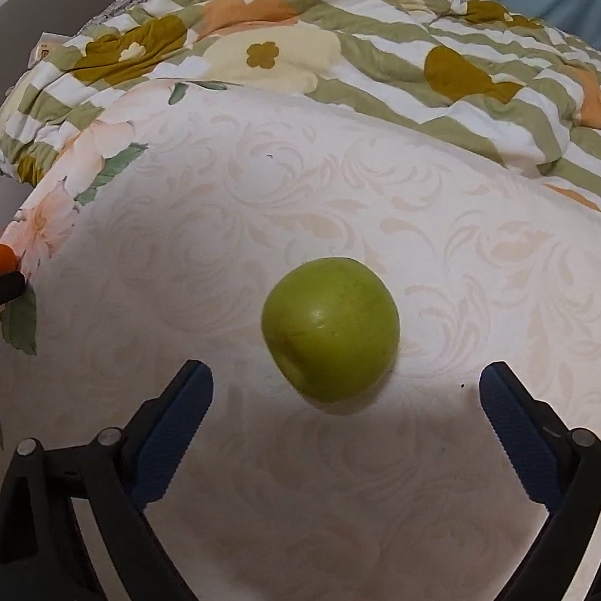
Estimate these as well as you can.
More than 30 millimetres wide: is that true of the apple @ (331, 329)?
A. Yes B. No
A. Yes

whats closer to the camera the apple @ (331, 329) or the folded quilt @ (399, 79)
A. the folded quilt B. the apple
B. the apple

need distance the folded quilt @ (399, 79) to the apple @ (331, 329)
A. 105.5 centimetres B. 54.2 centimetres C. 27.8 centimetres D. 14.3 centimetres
B. 54.2 centimetres

